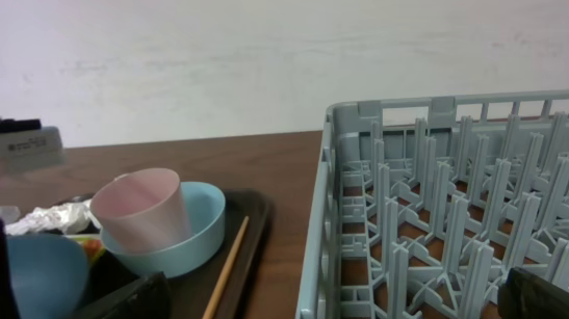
closest to fingertips? the pink cup at <135, 219> / the small blue bowl at <47, 257>
A: the small blue bowl
B: the pink cup

B: the pink cup

Distance the end effector must still advance to draw even with the light blue bowl at <179, 259>?
A: 17.6 cm
B: 10.0 cm
C: 5.6 cm

A: 17.6 cm

lateral delta fingertips to the light blue bowl at <179, 259>
A: left by 13.9 cm
B: right by 13.9 cm

A: left by 13.9 cm

